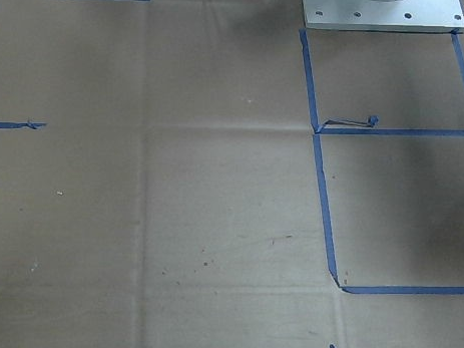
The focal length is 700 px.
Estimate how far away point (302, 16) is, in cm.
109.0
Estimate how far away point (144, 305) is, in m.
0.841
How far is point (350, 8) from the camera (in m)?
1.088
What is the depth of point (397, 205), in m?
0.936
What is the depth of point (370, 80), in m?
1.035
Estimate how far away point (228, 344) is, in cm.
82.6
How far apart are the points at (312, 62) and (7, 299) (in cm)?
55.1
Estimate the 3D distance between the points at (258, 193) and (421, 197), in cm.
22.1
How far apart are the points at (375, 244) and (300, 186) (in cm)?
12.4
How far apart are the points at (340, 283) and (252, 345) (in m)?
0.138
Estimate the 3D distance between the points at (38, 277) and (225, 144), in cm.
30.6
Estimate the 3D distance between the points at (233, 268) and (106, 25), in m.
0.434
